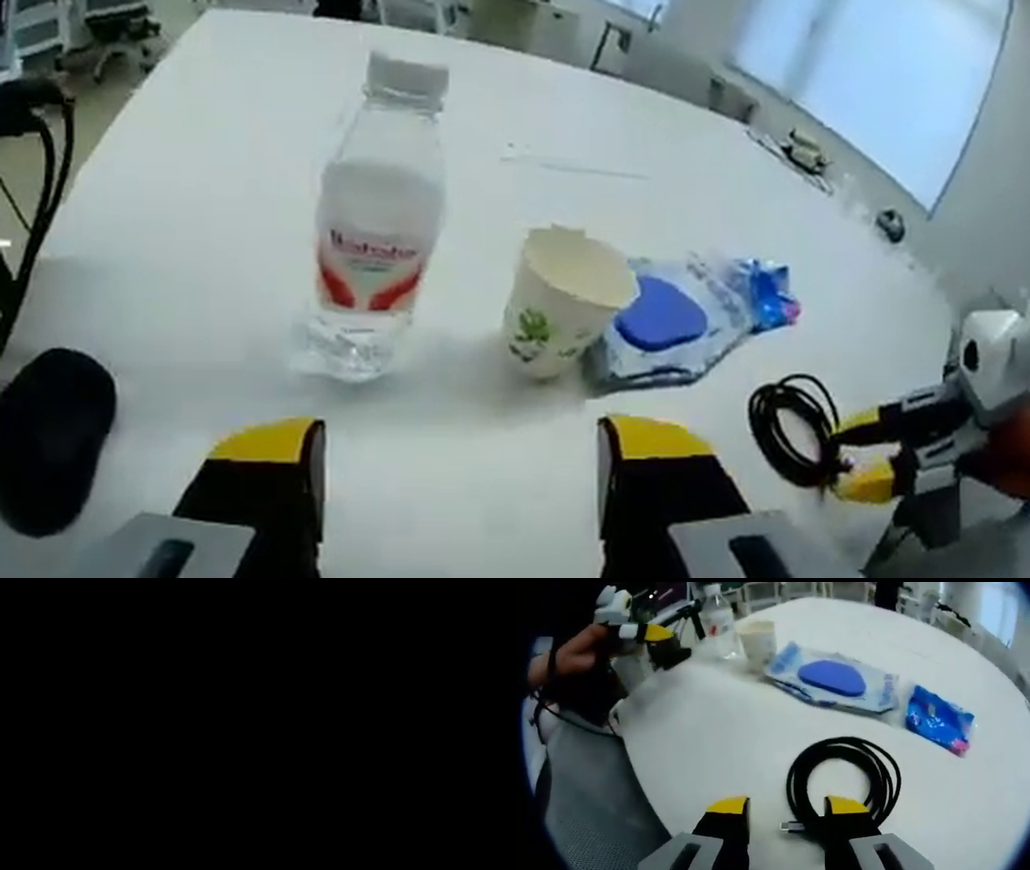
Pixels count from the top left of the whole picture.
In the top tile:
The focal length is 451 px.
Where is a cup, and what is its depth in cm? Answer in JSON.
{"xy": [562, 301], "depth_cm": 23.1}
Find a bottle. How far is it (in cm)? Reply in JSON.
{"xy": [371, 230], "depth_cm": 17.3}
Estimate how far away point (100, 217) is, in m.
0.260
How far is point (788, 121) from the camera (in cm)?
211.7
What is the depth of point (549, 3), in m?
3.074
